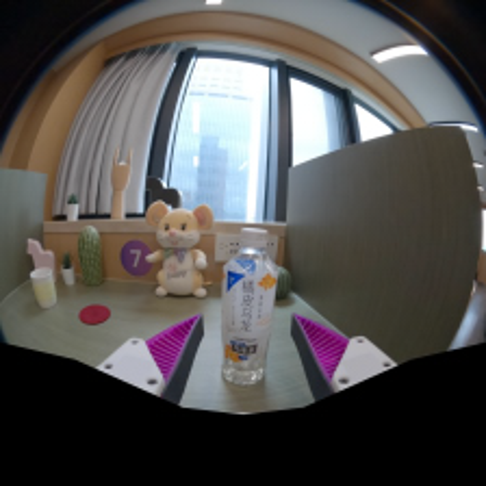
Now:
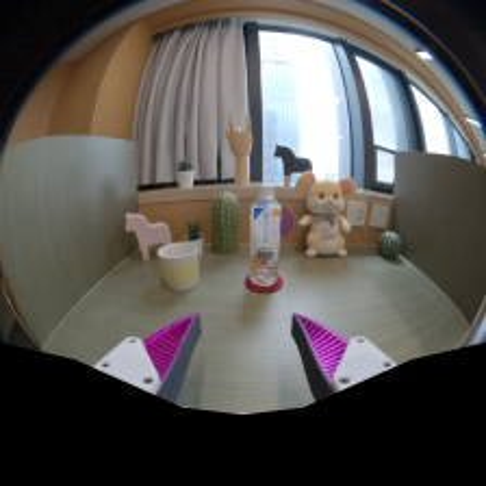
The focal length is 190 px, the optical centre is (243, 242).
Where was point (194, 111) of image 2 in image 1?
[101, 145]
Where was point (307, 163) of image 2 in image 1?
[174, 194]
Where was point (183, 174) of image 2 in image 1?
[70, 207]
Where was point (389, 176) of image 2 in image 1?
hidden
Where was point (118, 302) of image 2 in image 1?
[15, 306]
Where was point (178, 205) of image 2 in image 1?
[65, 236]
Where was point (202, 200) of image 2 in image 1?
[79, 233]
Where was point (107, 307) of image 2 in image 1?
out of view
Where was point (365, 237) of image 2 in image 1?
hidden
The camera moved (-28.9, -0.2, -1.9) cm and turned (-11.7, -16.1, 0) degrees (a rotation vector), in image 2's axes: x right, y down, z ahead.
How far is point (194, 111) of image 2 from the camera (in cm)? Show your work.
Same point in image 1: (101, 145)
Lens distortion: too large to triangulate
Estimated depth ≈ 72.6 cm
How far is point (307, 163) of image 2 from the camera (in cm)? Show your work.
Same point in image 1: (174, 194)
Lens distortion: too large to triangulate
Estimated depth ≈ 60.4 cm
